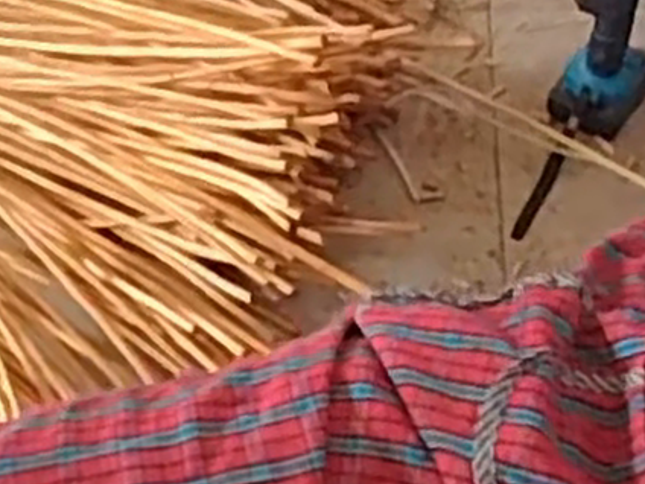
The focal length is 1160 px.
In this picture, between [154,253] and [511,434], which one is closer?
[511,434]

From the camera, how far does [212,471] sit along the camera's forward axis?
471 millimetres

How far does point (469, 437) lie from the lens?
0.461 meters

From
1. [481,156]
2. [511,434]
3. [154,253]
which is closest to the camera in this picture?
[511,434]

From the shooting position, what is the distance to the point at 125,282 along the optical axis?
980 mm

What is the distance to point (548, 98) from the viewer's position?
110.9 cm

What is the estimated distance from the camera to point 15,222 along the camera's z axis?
1041 mm

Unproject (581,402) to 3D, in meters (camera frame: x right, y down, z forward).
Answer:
(0.108, 0.066, 0.487)

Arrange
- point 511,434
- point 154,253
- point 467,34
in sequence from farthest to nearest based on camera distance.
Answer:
point 467,34 > point 154,253 > point 511,434

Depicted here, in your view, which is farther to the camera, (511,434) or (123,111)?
(123,111)

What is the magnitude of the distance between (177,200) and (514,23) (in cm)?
42.9

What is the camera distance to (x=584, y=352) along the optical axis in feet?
1.649

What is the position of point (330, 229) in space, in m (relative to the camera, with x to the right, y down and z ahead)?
(0.007, -0.012, 0.989)

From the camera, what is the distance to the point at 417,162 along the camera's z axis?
1087 millimetres

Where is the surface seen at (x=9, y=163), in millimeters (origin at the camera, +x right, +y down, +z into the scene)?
(-281, -71, 1046)

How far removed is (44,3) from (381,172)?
351 mm

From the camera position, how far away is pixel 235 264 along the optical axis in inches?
37.45

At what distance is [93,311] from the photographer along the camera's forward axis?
3.249 ft

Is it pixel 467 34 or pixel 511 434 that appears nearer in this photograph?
pixel 511 434

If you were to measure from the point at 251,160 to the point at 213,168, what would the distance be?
35 mm

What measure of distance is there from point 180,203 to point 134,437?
49.7 centimetres

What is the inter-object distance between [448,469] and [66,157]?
643 millimetres

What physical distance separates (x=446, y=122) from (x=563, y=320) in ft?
2.054
